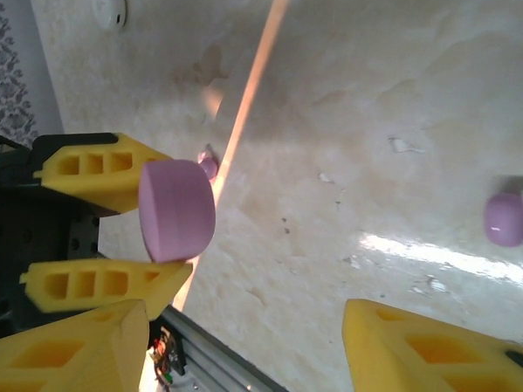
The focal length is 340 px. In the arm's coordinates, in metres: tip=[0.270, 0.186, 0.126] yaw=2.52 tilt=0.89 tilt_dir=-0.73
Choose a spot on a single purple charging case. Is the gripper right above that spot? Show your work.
Single purple charging case: at (176, 211)
Going straight down, the gripper lands at: (434, 204)
Error right in the picture ≈ -0.048 m
Error up in the picture ≈ 0.012 m (measured parallel to the ground, though from here the point appears below the landing spot)
Picture right, in the arm's axes = (cos(yaw), sin(yaw)) = (cos(2.52), sin(2.52)) = (-0.813, 0.582)
Picture up, in the arm's axes = (-sin(yaw), cos(yaw)) = (-0.582, -0.813)
Move = error right * picture right + error up * picture up = -0.048 * (-0.813, 0.582) + 0.012 * (-0.582, -0.813) = (0.032, -0.038) m
Target = tip + move = (0.270, 0.186) + (0.032, -0.038) = (0.302, 0.148) m
Length of the move = sqrt(0.032^2 + (-0.038)^2) = 0.050 m
Lined up (within 0.02 m)? 0.050 >= 0.02, so no
